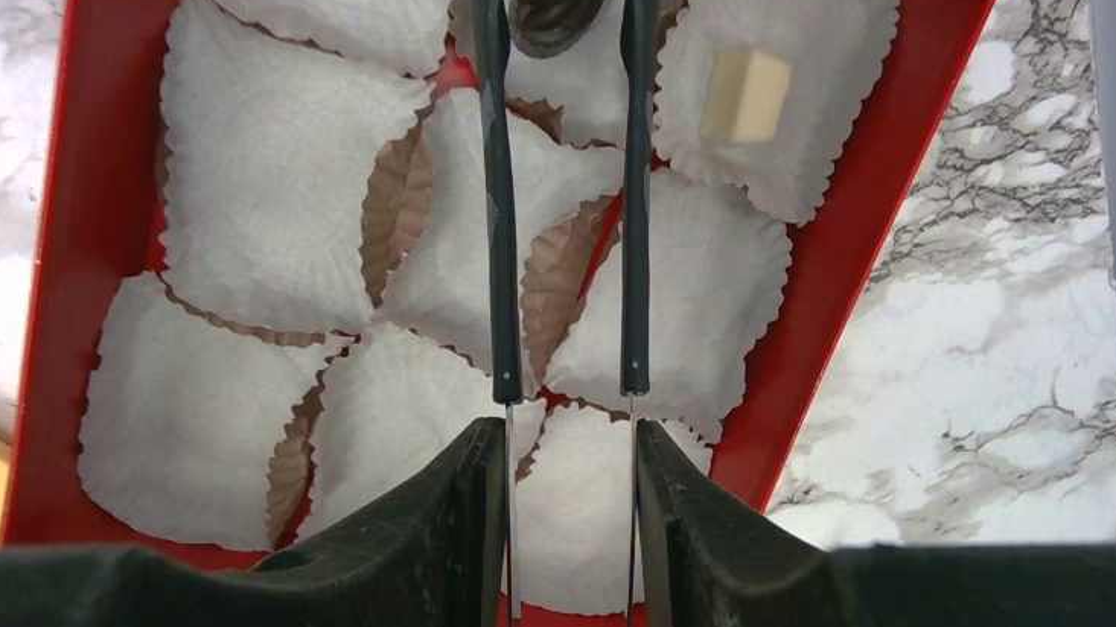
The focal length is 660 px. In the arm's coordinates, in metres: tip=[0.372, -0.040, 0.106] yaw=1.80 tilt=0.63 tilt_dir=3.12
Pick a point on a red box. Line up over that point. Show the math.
Red box: pixel (104, 222)
Where the gripper would land: (540, 347)
Error right in the image ≈ -0.113 m
Error up in the image ≈ 0.046 m
Image right, in the arm's axes = (cos(yaw), sin(yaw)) = (cos(1.80), sin(1.80)) = (-0.227, 0.974)
Image up, in the arm's axes = (-sin(yaw), cos(yaw)) = (-0.974, -0.227)
Move = error right × image right + error up × image up = -0.113 × (-0.227, 0.974) + 0.046 × (-0.974, -0.227) = (-0.019, -0.121) m
New position = tip + move = (0.372, -0.040) + (-0.019, -0.121) = (0.353, -0.161) m
Distance to move = √((-0.019)² + (-0.121)²) = 0.122 m
Already lined up (within 0.02 m)? 0.122 ≥ 0.02, so no
